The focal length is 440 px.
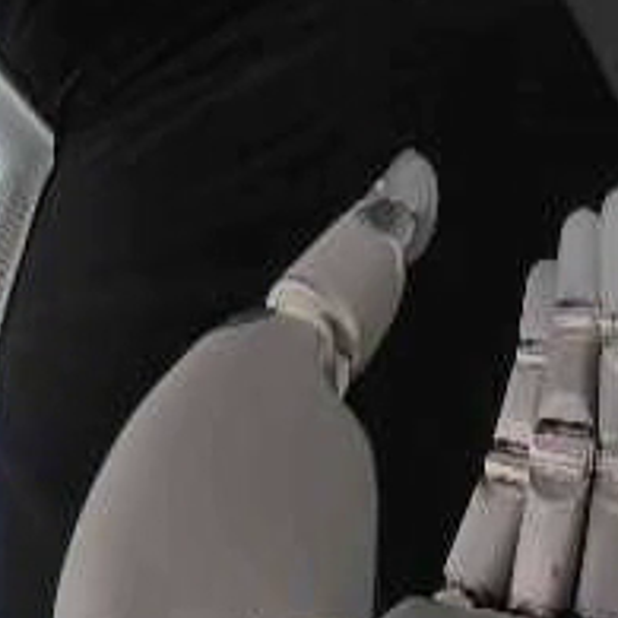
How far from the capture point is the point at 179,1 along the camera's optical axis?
1444 millimetres

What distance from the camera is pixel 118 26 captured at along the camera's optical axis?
142.6 centimetres

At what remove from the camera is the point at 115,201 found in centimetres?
138.3

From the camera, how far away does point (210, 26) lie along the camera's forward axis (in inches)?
58.55

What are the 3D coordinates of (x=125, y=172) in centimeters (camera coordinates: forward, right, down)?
(141.0, -62.3, -36.3)

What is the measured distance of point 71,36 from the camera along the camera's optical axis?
136.3cm

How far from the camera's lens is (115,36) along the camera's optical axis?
1.444 m

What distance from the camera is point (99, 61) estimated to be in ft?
4.882

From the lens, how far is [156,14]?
1447mm

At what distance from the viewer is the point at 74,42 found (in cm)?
138.5
